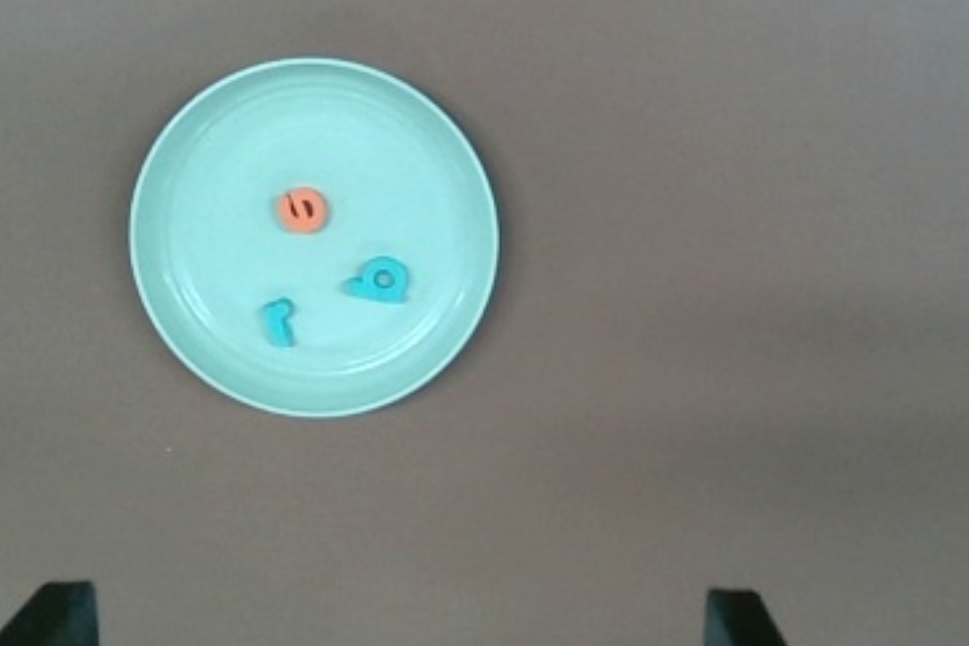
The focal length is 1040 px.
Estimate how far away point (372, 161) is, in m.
0.572
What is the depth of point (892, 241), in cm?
59.5
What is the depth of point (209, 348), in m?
0.579
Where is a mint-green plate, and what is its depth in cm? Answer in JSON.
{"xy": [340, 126], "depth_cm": 56.7}
